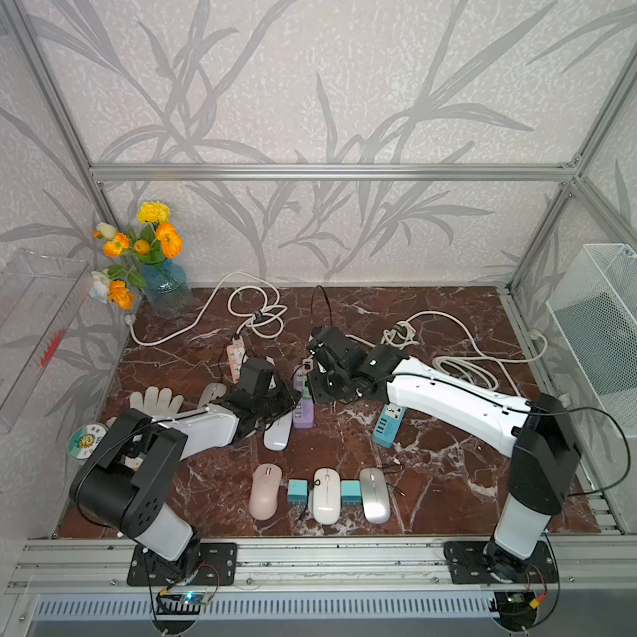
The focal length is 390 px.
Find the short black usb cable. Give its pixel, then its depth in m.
(395, 460), 0.884 m
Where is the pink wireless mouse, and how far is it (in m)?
(266, 478), 0.828 m
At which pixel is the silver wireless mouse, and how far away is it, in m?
(374, 485), 0.827 m
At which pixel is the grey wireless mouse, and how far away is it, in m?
(212, 389), 0.975 m
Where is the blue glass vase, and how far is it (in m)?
(169, 295), 1.085 m
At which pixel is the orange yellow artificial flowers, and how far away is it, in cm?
(155, 239), 80.8 cm
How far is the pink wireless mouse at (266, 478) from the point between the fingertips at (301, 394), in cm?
20.1
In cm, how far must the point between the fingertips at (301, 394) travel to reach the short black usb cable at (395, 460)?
25.9
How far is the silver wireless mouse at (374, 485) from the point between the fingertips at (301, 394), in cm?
25.5
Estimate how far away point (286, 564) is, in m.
0.76
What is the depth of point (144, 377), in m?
1.03
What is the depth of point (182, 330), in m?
1.12
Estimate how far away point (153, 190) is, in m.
1.02
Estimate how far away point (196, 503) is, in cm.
82.7
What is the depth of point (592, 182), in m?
0.94
